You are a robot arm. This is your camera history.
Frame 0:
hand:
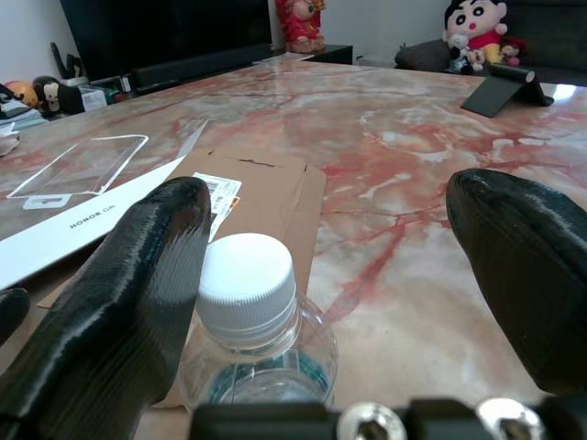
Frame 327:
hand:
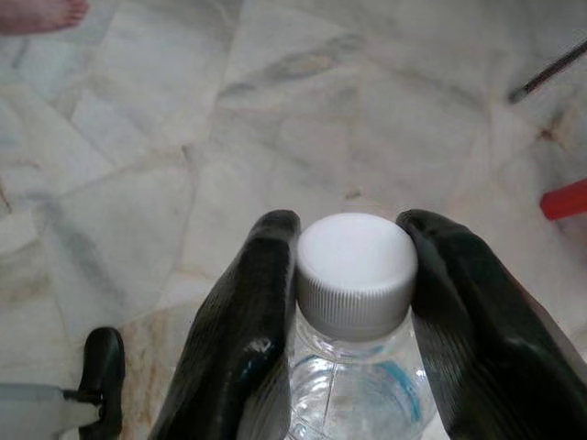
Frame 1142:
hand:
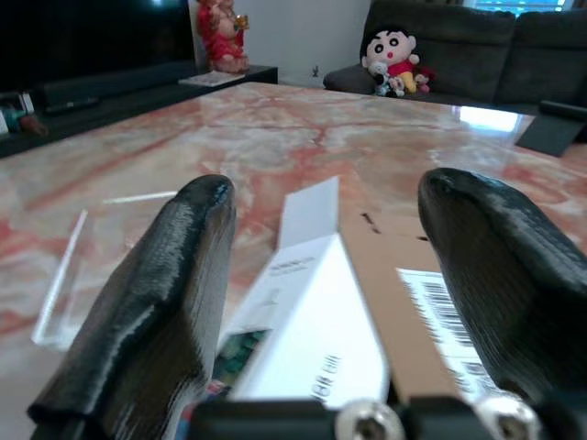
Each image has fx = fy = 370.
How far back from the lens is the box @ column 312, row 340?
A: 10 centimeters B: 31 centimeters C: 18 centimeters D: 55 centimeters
C

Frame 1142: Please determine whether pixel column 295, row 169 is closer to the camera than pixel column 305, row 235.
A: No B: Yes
A

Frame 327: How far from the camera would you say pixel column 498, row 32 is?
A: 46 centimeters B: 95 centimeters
B

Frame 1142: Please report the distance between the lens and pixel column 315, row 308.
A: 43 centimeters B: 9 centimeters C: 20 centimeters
C

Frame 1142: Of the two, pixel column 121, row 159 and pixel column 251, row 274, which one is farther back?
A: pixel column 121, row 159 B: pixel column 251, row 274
A

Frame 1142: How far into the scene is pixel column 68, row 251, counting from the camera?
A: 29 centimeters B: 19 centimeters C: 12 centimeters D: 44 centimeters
A

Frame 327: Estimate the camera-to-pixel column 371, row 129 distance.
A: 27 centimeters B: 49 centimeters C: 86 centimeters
C

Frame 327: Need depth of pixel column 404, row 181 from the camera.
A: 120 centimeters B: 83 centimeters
B

